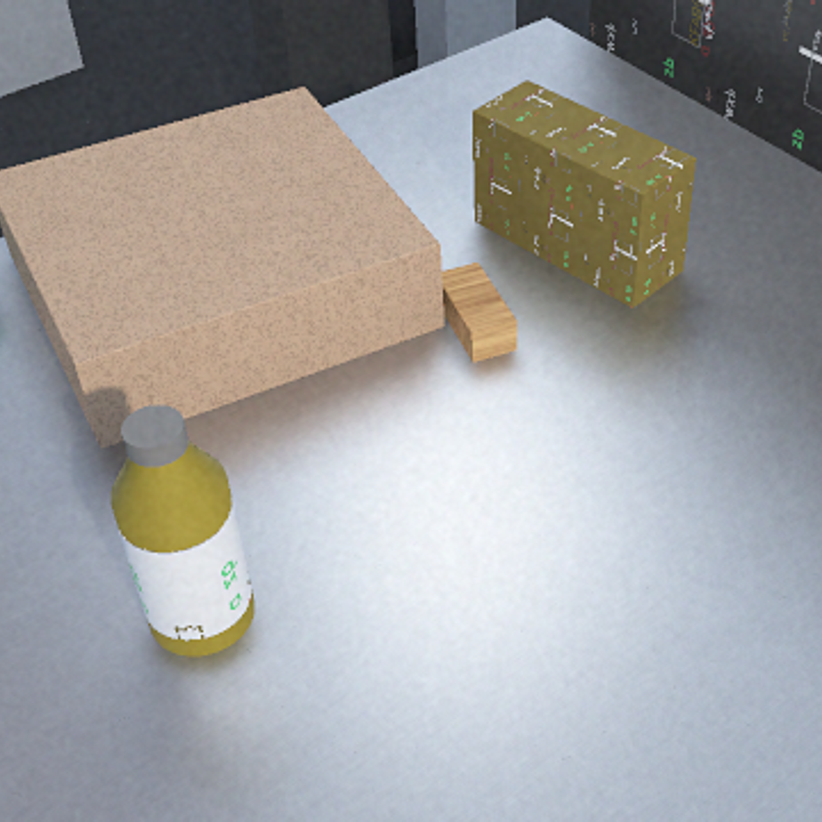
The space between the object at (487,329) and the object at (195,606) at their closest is 0.226 metres.
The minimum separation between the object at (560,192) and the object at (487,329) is 0.058 metres.
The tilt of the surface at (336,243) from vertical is 90 degrees.
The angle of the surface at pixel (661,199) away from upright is 1 degree.
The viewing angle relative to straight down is 46 degrees.
